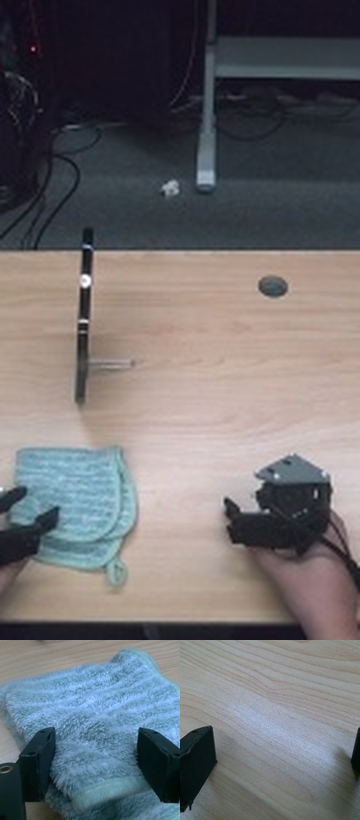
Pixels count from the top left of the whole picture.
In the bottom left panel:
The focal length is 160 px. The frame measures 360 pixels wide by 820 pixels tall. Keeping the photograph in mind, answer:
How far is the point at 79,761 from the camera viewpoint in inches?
3.35

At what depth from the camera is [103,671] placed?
163 millimetres

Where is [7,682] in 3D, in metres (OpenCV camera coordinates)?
(-0.077, -0.045, 0.148)

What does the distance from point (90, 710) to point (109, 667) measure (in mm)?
70

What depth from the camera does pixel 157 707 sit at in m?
0.137

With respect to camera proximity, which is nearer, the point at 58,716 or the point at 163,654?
the point at 58,716

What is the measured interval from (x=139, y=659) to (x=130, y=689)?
3.8 centimetres

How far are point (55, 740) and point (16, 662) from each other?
0.395 ft

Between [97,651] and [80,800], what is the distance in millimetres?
185

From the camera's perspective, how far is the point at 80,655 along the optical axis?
0.193 meters

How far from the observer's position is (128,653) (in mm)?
168

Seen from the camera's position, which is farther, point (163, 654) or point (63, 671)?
point (163, 654)

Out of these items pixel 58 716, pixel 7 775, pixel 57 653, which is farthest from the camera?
pixel 57 653

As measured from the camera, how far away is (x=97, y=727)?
104 mm

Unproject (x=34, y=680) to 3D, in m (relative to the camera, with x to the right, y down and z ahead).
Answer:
(-0.049, -0.045, 0.143)

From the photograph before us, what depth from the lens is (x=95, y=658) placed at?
196mm

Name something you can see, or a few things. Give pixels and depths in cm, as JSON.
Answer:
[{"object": "fluffy cloth", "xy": [98, 737], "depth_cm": 10.1}]

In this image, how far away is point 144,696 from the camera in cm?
14.6
